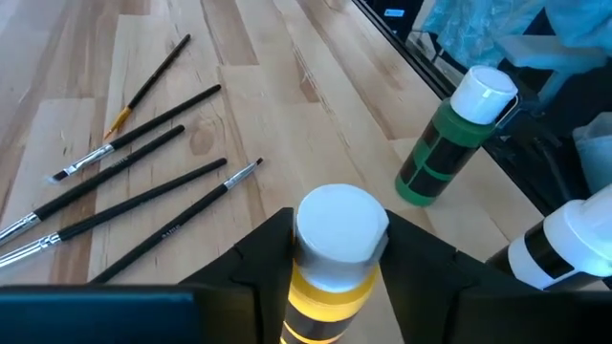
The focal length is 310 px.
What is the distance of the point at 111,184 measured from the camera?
0.635 feet

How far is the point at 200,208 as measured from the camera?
0.627ft

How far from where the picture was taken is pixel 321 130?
0.867 feet

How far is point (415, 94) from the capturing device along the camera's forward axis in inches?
13.01

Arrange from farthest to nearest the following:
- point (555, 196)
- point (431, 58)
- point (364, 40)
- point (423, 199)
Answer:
point (431, 58), point (364, 40), point (555, 196), point (423, 199)

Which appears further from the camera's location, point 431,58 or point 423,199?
point 431,58

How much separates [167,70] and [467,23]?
222.8cm

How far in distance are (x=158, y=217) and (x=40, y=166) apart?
0.277 ft

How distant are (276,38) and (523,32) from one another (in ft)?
6.560

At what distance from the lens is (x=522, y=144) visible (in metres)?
0.267

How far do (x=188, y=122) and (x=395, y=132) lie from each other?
177mm

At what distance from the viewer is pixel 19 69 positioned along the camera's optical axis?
24.6 cm

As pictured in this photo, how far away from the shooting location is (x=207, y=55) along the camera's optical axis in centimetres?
30.6

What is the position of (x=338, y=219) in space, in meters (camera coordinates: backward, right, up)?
(-0.087, 0.008, -0.013)

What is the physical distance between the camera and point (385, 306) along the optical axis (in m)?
0.175

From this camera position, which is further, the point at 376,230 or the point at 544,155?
the point at 544,155

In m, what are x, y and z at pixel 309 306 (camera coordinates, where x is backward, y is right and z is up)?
(-0.099, 0.000, -0.042)

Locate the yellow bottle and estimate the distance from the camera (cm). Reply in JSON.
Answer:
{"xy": [329, 277], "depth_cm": 8.7}
